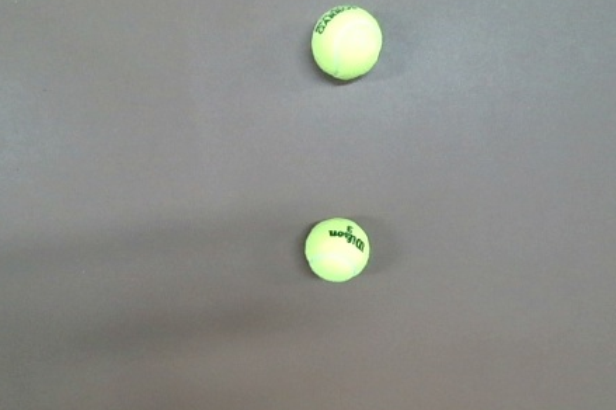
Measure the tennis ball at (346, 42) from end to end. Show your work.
Actual size ~ 6.5 cm
Edges: (346, 6), (346, 79)
Size in pixels = 79 - 6 = 73 px
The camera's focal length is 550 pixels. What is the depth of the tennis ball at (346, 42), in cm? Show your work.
Distance = focal length * actual size / size in pixels = 550 * 6.5 / 73 = 49.0 cm
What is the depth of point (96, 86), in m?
0.58
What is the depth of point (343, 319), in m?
0.64
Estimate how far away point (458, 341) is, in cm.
64.3
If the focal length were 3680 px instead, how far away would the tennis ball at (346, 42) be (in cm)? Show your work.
Distance = focal length * actual size / size in pixels = 3680 * 6.5 / 73 = 327.7 cm
